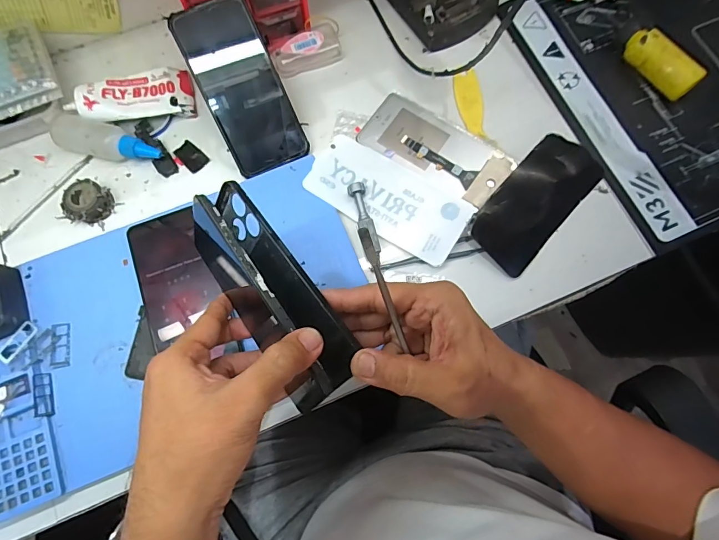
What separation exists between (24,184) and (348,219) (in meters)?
0.35

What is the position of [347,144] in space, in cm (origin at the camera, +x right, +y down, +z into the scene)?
(-1.3, -13.3, 43.6)

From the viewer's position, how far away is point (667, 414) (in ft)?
1.48

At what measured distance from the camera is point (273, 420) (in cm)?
37.0

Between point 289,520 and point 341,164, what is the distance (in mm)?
412

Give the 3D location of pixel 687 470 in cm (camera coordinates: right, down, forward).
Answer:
(24.9, 15.2, 31.0)

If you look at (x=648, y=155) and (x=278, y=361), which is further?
(x=648, y=155)

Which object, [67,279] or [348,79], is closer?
[67,279]

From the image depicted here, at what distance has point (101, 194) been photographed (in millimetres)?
411

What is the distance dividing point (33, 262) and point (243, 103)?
262 millimetres

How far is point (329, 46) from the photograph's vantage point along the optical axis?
1.526ft

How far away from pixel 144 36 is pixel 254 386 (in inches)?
19.11

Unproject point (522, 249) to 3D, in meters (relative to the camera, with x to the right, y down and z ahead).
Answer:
(0.163, -0.021, 0.408)

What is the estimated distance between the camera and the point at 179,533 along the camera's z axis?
206 mm

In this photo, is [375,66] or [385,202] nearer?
[385,202]

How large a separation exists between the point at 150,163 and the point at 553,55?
1.551 ft

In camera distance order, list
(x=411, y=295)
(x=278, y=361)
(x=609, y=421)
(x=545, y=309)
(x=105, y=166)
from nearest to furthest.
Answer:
(x=278, y=361) < (x=411, y=295) < (x=609, y=421) < (x=545, y=309) < (x=105, y=166)

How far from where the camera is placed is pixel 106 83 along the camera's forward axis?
0.44m

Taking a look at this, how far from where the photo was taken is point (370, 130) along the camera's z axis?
0.44 meters

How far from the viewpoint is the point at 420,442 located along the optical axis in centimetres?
48.9

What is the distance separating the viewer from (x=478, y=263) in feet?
1.34

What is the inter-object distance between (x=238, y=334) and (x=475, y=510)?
0.23 m

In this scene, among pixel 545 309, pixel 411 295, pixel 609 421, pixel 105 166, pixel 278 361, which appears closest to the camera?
pixel 278 361
